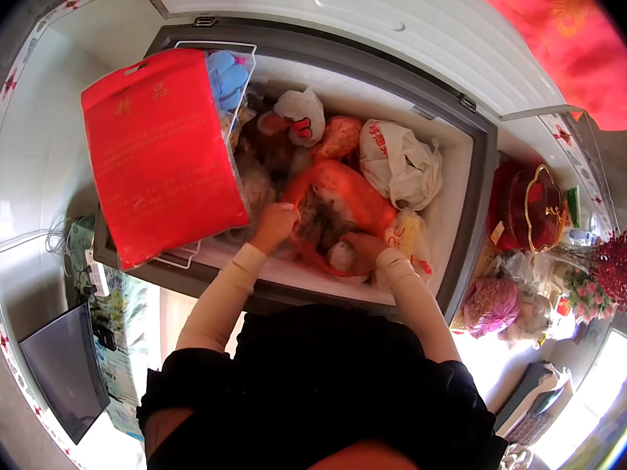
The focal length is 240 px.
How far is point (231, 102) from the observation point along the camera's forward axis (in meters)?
0.41

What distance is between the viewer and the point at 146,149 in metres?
0.32

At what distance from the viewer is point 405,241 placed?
0.53 meters

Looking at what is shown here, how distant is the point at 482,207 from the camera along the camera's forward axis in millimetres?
441

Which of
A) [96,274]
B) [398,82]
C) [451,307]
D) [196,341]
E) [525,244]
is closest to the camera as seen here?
[196,341]

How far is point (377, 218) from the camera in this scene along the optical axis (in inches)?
21.35

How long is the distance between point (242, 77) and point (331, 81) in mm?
183

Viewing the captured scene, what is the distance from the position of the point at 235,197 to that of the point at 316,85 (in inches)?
12.08

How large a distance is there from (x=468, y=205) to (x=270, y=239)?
0.42m

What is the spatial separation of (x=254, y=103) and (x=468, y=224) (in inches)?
22.61

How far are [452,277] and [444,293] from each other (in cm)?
4.0

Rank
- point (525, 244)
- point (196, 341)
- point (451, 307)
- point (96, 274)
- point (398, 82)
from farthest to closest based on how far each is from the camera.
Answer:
point (96, 274), point (525, 244), point (451, 307), point (398, 82), point (196, 341)

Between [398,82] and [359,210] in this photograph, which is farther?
[359,210]

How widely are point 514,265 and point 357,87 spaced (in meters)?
0.71

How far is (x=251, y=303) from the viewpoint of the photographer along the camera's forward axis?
1.383ft

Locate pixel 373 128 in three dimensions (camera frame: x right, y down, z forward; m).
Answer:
(0.140, -0.249, 0.513)

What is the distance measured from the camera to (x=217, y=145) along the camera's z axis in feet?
1.27

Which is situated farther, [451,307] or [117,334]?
[117,334]

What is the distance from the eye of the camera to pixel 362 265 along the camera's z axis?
0.51 meters

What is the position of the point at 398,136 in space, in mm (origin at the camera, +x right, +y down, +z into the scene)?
(189, -222, 485)

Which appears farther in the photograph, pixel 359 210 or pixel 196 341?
pixel 359 210

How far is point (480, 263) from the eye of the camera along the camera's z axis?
657 mm

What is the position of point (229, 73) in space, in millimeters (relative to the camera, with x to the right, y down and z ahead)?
(-165, -319, 375)
